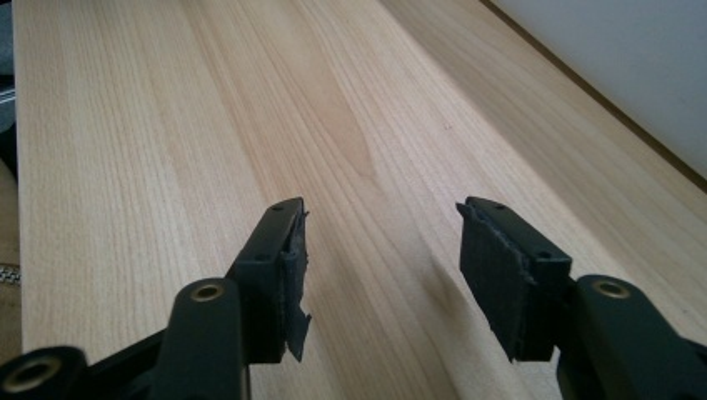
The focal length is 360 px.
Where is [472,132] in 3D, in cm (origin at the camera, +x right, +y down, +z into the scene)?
(4.8, -2.7, 14.2)

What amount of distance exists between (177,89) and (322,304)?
117 mm

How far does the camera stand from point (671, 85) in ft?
0.39

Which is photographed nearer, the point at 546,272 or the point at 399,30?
the point at 546,272

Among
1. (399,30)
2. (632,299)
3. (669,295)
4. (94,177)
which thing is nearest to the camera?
(632,299)

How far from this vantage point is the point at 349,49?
0.17 meters

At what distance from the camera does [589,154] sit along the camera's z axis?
135mm

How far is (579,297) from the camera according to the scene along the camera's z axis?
0.206 feet

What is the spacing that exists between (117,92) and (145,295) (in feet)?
0.33

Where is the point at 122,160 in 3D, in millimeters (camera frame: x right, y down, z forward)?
(-90, -16, 142)

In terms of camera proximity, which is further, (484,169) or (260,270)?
(484,169)

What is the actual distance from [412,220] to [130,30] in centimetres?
17.2

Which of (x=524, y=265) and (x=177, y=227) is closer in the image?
(x=524, y=265)

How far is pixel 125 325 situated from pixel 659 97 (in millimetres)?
191

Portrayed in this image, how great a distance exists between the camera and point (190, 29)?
0.592ft

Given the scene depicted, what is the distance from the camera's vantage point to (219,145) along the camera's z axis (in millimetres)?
143

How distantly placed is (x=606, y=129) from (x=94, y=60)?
22.9 cm

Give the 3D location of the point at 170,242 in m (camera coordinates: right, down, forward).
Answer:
(-0.062, 0.014, 0.123)

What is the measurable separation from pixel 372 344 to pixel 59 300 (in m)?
0.10

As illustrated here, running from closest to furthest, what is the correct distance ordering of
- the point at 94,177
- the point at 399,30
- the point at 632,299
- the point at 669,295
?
1. the point at 632,299
2. the point at 669,295
3. the point at 94,177
4. the point at 399,30

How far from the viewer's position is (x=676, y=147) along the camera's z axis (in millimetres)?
126

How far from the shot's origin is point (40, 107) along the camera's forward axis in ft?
0.52

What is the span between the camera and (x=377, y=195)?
0.425 ft
